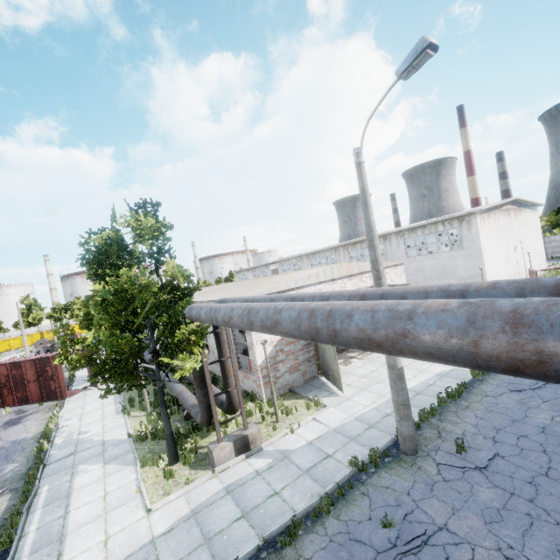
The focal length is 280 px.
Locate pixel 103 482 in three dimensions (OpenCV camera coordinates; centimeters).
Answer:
(-597, 686, 948)

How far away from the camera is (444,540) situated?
18.5 ft

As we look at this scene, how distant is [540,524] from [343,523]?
390 cm

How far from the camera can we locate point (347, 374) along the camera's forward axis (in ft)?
48.3

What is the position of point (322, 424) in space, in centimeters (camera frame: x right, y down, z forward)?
(159, 543, 1049)

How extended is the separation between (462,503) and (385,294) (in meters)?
6.01

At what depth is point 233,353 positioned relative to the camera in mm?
9938

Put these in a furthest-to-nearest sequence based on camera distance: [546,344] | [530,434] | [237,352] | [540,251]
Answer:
1. [540,251]
2. [237,352]
3. [530,434]
4. [546,344]

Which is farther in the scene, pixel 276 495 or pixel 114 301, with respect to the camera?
pixel 114 301

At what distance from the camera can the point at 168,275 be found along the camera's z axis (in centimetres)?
1011

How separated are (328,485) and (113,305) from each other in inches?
320

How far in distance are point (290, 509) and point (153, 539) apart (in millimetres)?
3432

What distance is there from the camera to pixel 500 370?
2049 millimetres

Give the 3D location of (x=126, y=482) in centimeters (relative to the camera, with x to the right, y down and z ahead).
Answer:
(-508, 670, 926)

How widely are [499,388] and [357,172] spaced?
987 cm

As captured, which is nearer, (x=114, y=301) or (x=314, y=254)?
(x=114, y=301)

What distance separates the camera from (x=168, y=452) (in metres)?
9.71

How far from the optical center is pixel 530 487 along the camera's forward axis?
253 inches

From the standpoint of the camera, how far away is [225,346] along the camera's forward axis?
33.6ft

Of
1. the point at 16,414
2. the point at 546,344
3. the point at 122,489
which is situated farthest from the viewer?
the point at 16,414

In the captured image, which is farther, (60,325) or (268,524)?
(60,325)

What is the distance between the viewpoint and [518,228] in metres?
29.2

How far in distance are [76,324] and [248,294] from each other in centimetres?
7044
